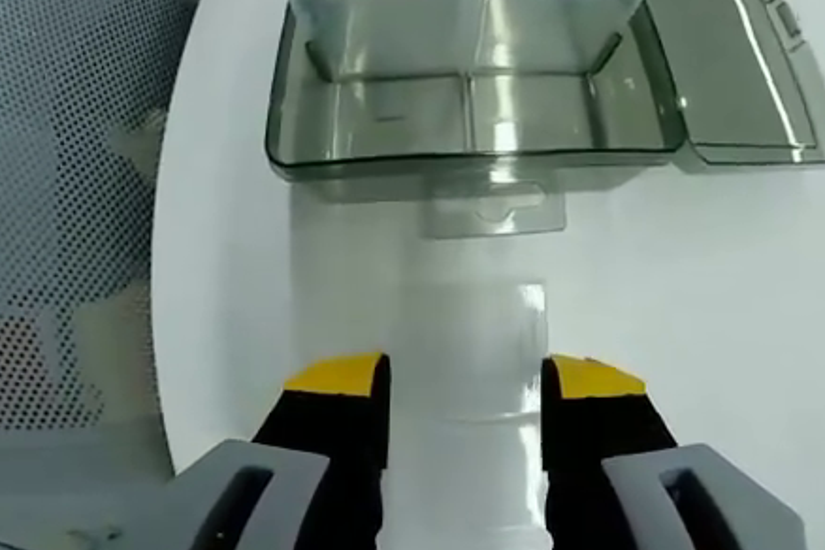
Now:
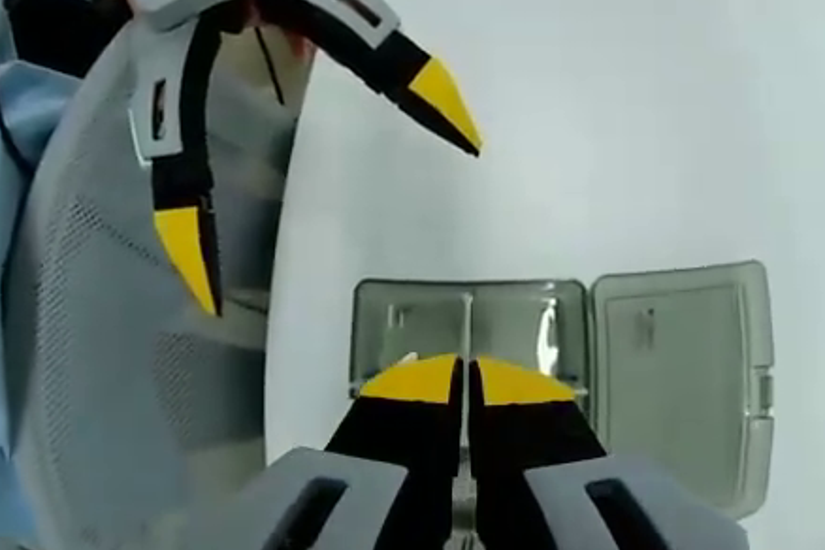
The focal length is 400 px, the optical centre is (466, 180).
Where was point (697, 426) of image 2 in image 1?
[734, 30]
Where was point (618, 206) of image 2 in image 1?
out of view
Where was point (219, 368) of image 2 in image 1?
[128, 69]
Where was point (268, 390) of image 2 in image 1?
[183, 48]
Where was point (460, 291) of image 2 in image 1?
out of view
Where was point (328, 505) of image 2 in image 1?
on the gripper
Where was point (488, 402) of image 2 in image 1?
on the gripper
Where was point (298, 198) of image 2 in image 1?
out of view
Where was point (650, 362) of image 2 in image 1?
out of view
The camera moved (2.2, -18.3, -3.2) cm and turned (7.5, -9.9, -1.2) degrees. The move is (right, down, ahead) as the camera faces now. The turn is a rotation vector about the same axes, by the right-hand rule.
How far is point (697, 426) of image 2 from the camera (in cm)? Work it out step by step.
In image 1: (734, 30)
Lens distortion: too large to triangulate
Estimated depth ≈ 16.0 cm
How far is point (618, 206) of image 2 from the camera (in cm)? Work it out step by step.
In image 1: out of view, so can't triangulate
Estimated depth ≈ 24.3 cm
